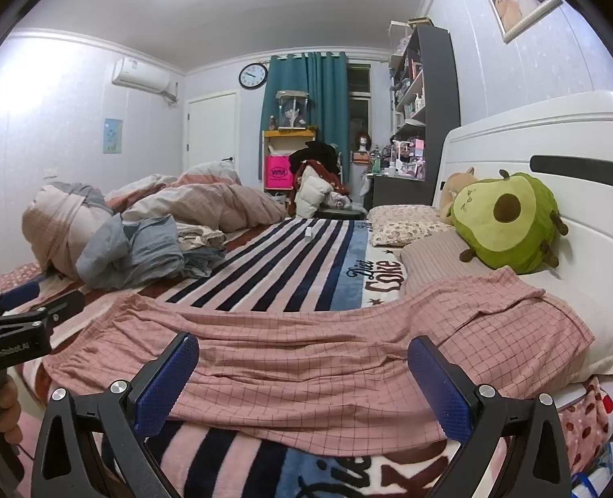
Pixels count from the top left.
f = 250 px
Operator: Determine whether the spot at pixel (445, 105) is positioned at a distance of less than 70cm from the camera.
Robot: No
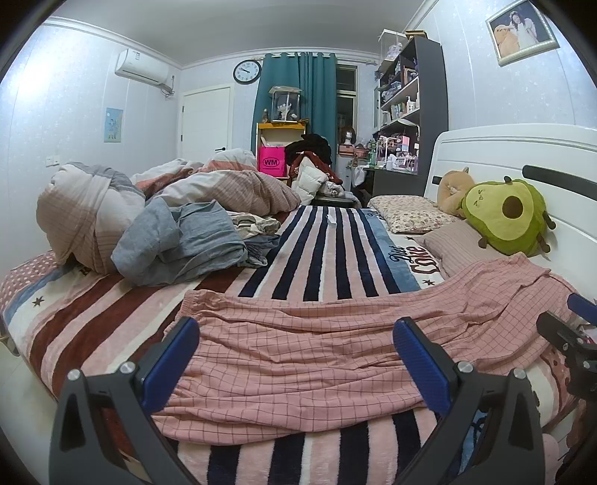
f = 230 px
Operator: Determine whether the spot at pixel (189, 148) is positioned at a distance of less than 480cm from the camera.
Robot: Yes
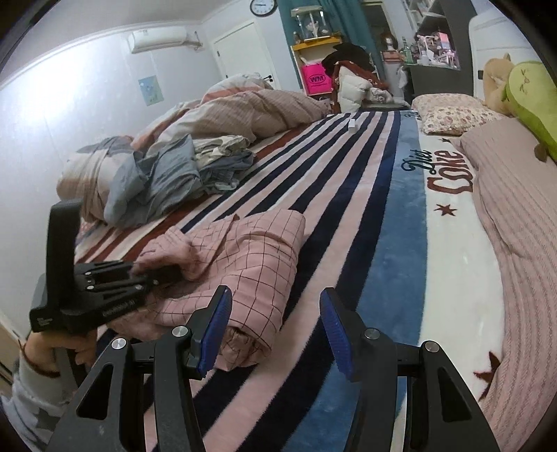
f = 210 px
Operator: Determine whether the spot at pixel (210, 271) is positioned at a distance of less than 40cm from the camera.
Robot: Yes
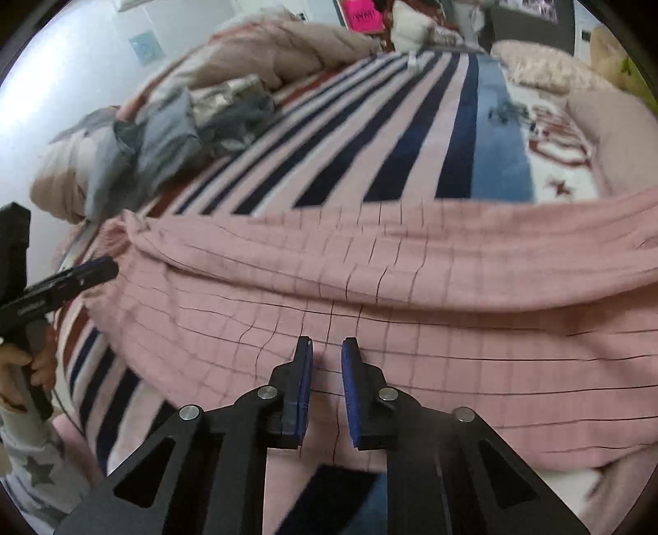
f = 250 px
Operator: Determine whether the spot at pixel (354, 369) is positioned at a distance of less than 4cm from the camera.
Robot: No
